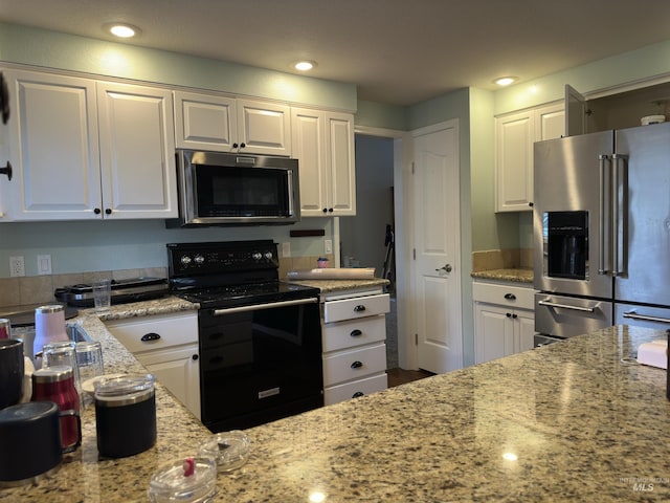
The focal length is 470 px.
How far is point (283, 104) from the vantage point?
3.08 metres

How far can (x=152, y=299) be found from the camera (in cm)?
253

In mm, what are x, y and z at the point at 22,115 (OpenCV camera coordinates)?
(-1511, -655, 2260)

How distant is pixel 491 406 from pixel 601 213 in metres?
2.04

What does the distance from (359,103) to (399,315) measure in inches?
72.7

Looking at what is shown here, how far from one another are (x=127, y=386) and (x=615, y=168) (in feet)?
8.58

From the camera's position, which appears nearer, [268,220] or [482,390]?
[482,390]

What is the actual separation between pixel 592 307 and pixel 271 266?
1987mm

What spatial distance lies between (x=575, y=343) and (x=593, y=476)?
84 cm

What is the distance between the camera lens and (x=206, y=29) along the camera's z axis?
7.80 ft

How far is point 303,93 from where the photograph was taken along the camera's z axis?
10.4 ft

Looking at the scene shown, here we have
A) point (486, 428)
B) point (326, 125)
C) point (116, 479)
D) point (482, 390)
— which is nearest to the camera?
point (116, 479)

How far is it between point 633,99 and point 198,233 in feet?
9.86

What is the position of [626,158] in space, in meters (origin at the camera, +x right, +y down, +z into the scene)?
(1.56, -0.49, 2.49)

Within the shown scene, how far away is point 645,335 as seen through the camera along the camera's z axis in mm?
1497

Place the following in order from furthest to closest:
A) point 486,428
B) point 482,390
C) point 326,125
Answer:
point 326,125 > point 482,390 > point 486,428

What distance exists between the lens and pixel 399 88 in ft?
11.5

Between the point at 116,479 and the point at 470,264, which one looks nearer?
the point at 116,479

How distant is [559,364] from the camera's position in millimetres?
1251

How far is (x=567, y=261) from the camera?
2.81m

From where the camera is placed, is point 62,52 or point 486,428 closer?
point 486,428

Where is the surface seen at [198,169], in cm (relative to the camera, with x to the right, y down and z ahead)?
(-78, -47, 266)

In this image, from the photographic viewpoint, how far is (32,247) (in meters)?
2.50
